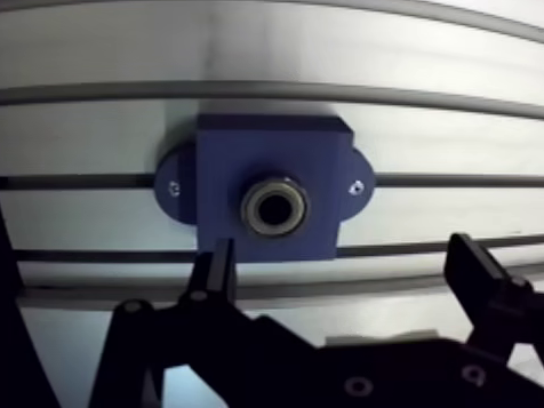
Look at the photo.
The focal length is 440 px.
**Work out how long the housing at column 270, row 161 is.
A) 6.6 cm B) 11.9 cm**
B

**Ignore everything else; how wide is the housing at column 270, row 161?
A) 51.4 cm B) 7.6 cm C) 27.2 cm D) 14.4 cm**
B

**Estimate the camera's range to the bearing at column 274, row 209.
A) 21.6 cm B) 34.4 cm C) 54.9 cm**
A

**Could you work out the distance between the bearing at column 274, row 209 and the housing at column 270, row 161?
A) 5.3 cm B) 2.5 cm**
B

